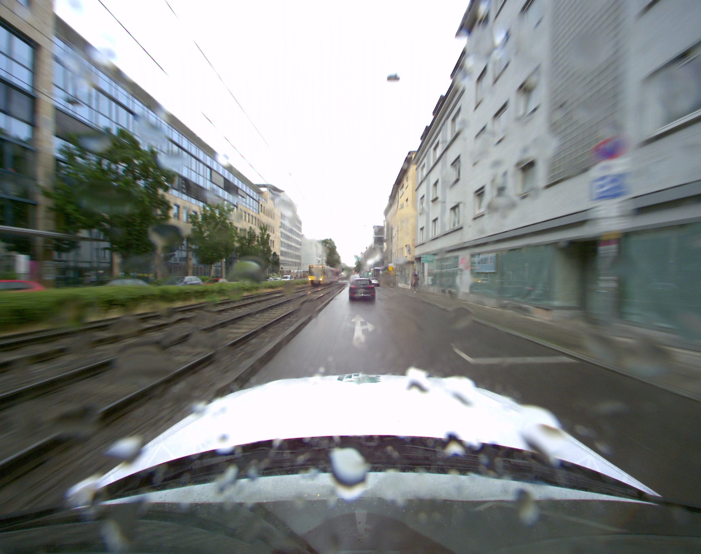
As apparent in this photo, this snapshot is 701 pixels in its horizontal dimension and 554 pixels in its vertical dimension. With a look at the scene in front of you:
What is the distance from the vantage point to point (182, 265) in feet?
100

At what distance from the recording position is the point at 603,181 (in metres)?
4.74

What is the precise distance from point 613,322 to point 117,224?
91.9 ft

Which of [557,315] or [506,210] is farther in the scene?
[506,210]

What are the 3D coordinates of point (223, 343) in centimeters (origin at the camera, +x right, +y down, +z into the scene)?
(-324, 164, 643)

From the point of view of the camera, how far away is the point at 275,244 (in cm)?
6552

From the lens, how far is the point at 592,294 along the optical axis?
8.09m

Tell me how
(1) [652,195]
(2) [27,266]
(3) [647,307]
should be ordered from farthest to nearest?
(2) [27,266], (3) [647,307], (1) [652,195]

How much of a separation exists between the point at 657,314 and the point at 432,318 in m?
5.63

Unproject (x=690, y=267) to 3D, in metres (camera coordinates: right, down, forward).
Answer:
(6.27, -0.14, 4.91)

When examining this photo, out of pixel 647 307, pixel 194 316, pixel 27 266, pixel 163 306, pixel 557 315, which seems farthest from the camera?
pixel 27 266

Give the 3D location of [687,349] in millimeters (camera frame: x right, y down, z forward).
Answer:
(6065, 1333, 4789)

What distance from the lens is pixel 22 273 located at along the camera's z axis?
13.0 m

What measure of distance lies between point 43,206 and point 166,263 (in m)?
11.8

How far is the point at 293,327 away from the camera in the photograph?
7.45 m

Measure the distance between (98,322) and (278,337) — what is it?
21.2 ft

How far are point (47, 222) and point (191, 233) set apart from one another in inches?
543

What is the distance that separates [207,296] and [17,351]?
992 cm

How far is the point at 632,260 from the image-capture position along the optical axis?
236 inches

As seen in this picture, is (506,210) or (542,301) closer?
(542,301)

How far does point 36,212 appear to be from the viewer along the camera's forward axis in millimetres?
16766

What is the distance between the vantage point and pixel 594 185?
188 inches

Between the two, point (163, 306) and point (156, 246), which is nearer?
point (163, 306)
